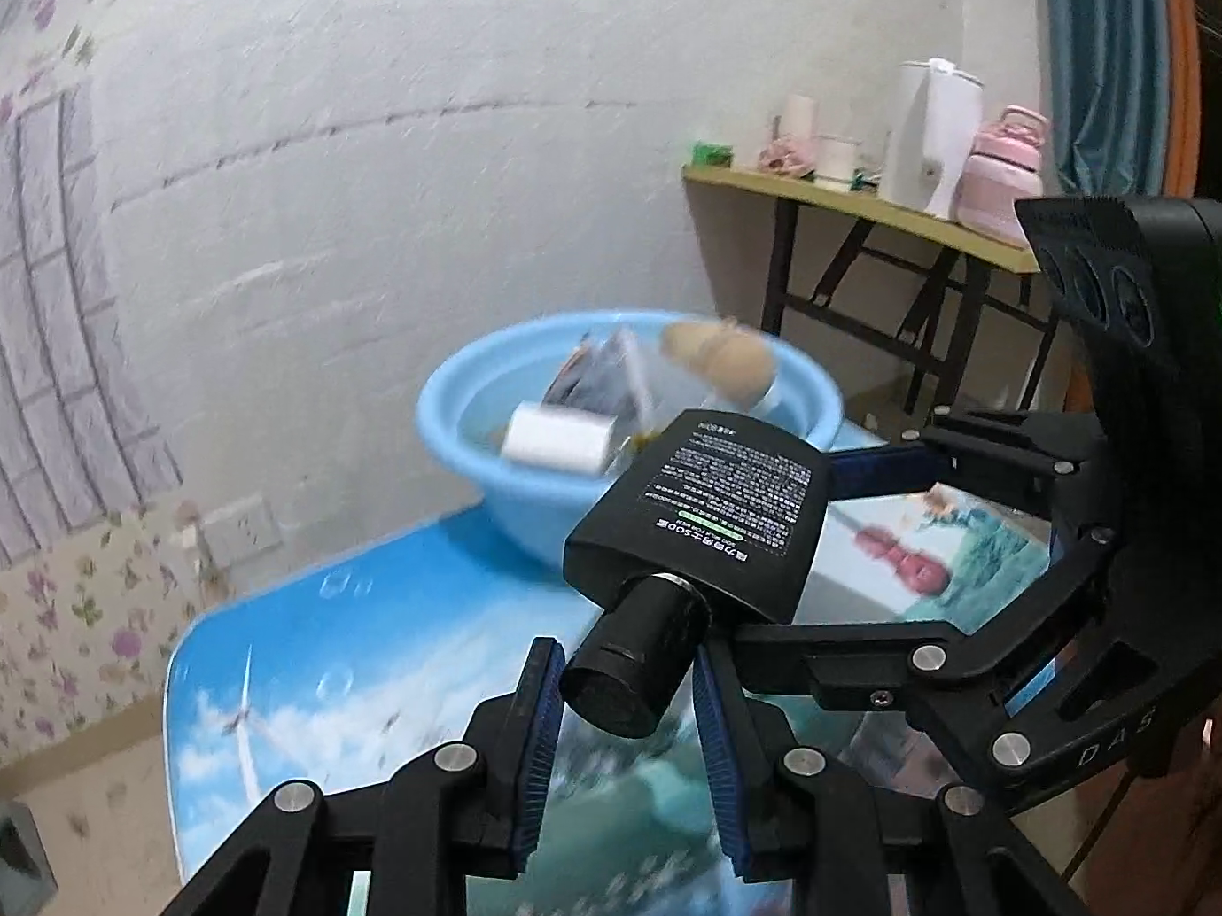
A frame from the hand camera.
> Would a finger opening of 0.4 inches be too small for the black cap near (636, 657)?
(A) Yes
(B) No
(A) Yes
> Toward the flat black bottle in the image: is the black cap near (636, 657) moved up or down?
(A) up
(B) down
(A) up
